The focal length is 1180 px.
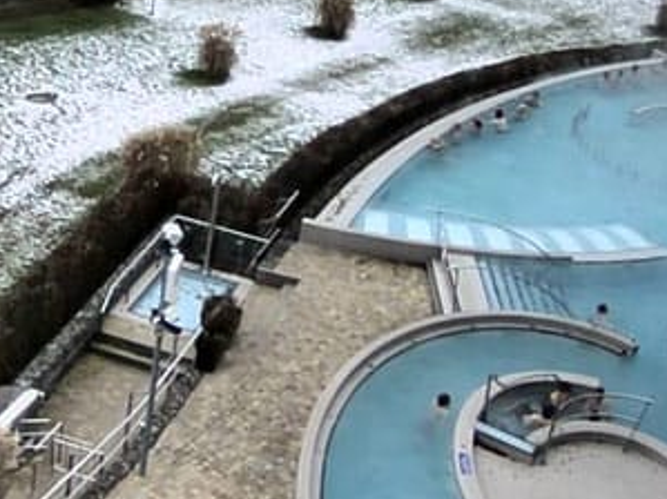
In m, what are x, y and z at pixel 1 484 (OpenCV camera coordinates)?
(-2.74, 1.94, 10.12)

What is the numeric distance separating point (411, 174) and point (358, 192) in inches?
55.2

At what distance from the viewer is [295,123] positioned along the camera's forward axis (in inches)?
787

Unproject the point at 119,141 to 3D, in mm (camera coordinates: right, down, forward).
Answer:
(-3353, -1708, 18764)

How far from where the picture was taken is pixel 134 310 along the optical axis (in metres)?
13.8

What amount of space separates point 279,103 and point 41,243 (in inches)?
244

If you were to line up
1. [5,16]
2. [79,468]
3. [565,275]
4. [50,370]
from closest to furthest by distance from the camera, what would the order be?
[79,468] → [50,370] → [565,275] → [5,16]

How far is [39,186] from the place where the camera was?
17.3 m

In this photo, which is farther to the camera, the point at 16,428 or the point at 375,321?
the point at 375,321

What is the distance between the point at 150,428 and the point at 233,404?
1.33 meters

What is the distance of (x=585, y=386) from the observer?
12589 mm

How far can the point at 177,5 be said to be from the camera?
25.7 meters

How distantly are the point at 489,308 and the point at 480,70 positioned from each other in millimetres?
8399

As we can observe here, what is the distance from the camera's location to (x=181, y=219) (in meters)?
15.3

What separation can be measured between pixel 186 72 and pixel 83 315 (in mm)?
9186

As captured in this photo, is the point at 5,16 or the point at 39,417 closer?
the point at 39,417

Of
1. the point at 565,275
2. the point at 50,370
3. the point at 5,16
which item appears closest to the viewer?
the point at 50,370

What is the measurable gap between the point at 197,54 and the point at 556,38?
8.04m

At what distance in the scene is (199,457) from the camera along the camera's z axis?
11.3m

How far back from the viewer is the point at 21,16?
2497 centimetres

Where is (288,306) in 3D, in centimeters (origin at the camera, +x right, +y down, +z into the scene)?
(-52, 66, 1396)

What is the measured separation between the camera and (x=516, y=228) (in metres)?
16.3

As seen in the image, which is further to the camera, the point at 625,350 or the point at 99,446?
the point at 625,350
